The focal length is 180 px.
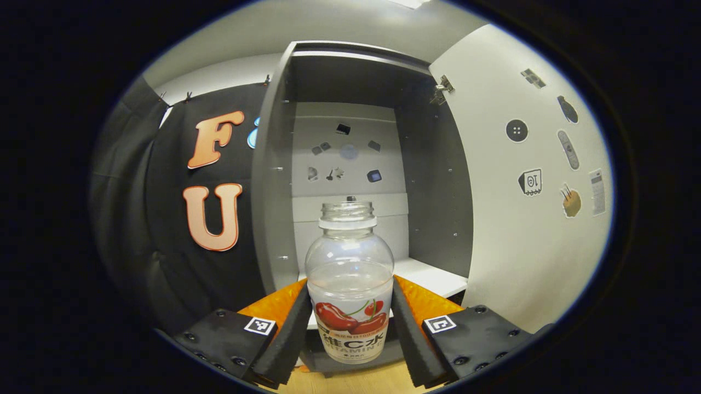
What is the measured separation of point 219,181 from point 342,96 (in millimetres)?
593

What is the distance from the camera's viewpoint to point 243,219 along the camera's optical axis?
574 millimetres

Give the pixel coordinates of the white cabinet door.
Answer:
(526, 219)

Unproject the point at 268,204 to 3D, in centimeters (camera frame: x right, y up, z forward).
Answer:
(-11.0, -0.7, 21.0)

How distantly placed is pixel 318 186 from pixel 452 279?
1.442 feet

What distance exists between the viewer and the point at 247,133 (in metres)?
0.628

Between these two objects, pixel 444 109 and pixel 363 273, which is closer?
pixel 363 273

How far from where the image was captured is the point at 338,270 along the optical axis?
97 millimetres

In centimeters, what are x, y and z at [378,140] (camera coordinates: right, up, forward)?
(8.1, 22.6, 55.8)

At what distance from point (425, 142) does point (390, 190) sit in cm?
19.8

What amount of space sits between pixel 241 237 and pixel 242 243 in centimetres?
2.9

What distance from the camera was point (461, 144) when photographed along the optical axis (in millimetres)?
297

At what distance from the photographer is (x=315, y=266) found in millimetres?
103

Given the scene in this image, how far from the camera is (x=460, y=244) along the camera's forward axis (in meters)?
0.317

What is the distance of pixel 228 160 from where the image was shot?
1.925ft

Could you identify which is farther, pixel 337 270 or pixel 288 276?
pixel 288 276

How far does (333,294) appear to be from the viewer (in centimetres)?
9.2

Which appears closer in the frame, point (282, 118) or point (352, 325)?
point (352, 325)

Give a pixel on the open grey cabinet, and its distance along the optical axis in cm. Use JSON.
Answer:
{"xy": [435, 186], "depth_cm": 40.7}
